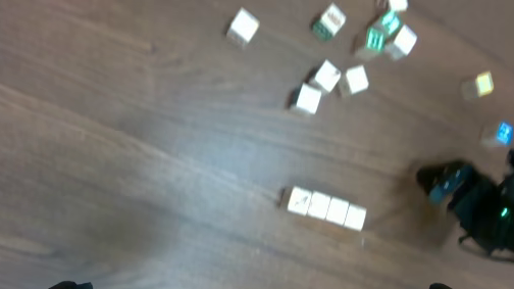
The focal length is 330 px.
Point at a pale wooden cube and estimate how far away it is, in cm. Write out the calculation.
Position in the image: (323, 81)
Endpoints: (318, 88), (335, 66)
Span in pixels = √((335 - 318)² + (88 - 66)²) = 28 px
Actual span ≈ 4.1 cm
Distance from the camera = focal length × actual span / span in pixels = 330 × 4.1 / 28 = 48.3 cm
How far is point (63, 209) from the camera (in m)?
0.402
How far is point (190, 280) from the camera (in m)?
0.445
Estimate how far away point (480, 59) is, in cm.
58.4
